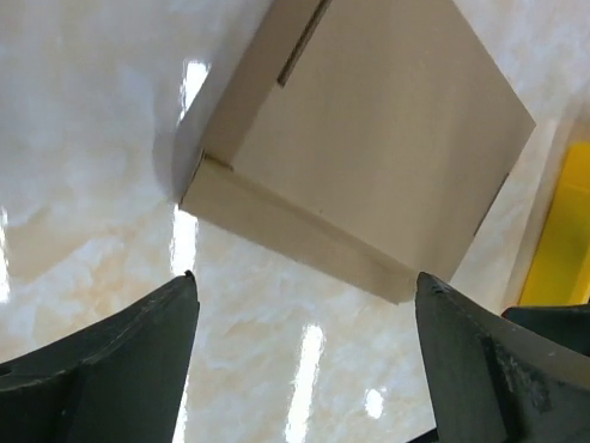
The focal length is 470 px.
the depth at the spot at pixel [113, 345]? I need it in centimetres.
~9.0 centimetres

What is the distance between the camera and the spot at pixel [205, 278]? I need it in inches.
~9.8 inches

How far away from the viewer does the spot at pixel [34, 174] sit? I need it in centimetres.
~18.6 centimetres

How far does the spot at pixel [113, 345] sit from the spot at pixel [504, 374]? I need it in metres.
~0.073 metres

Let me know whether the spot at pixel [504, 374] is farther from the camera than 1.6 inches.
yes

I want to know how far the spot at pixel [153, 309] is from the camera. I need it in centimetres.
~11.3 centimetres

